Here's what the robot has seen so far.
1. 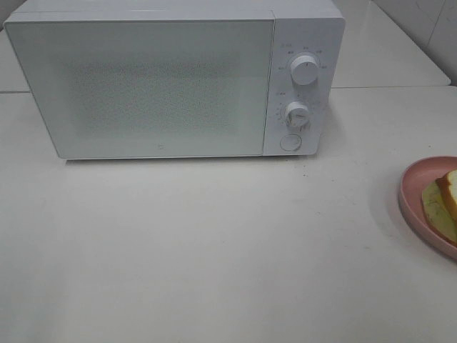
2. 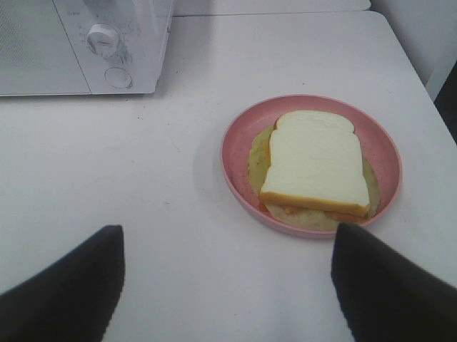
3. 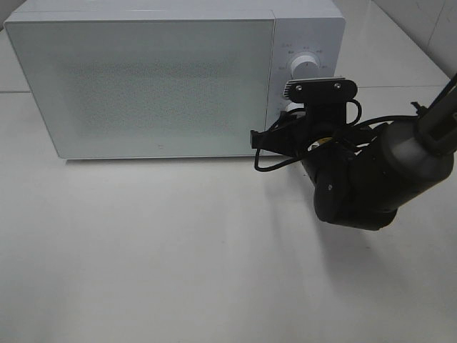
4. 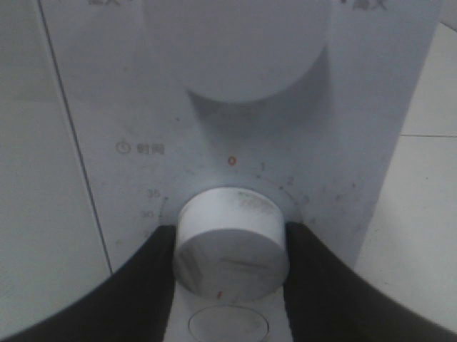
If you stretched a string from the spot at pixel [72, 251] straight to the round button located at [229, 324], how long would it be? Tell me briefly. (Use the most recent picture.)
Roughly 7.2 centimetres in a straight line.

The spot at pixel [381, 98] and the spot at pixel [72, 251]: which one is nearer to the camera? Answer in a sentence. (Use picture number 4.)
The spot at pixel [381, 98] sits closer.

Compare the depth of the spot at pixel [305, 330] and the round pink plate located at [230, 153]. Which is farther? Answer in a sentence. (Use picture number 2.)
It's the round pink plate located at [230, 153].

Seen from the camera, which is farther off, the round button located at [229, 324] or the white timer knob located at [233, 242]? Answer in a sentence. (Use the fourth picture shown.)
The round button is the farther one.

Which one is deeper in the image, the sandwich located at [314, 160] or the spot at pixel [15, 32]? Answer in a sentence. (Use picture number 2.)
The spot at pixel [15, 32] is further.

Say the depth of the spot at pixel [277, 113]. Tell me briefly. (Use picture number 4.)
Depth: 9.8 centimetres.

